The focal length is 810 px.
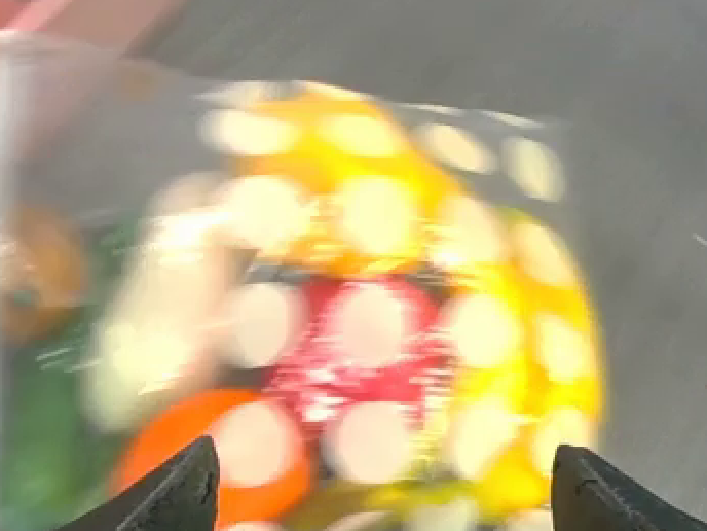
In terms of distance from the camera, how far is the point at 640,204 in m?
0.46

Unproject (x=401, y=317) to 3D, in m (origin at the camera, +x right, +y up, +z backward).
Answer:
(0.017, -0.019, -0.288)

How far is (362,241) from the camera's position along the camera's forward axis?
291mm

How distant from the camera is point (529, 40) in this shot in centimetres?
50.9

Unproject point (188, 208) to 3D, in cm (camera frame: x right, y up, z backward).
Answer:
(-6.1, 2.0, -31.0)

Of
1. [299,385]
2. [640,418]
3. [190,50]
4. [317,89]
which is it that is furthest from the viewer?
[190,50]

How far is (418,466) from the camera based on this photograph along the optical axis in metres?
0.28

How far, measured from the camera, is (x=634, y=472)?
1.218 ft

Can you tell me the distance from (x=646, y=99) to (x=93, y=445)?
0.38 metres

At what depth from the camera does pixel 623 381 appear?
1.300 feet

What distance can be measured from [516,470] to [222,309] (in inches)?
4.85

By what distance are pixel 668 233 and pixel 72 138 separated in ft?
1.03

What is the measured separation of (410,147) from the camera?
31.7 cm

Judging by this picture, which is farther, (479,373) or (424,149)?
(424,149)

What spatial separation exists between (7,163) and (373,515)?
211 mm

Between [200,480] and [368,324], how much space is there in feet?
0.51

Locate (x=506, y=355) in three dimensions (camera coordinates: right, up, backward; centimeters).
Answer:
(5.7, -3.3, -29.5)

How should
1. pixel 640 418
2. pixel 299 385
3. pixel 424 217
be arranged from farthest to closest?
pixel 640 418
pixel 424 217
pixel 299 385

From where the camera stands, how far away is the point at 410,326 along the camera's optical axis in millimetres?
288

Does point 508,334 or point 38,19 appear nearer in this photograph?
point 508,334

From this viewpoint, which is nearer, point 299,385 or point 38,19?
point 299,385

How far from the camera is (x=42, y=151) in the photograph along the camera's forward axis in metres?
0.37

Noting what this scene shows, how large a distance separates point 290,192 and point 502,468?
12.7 cm
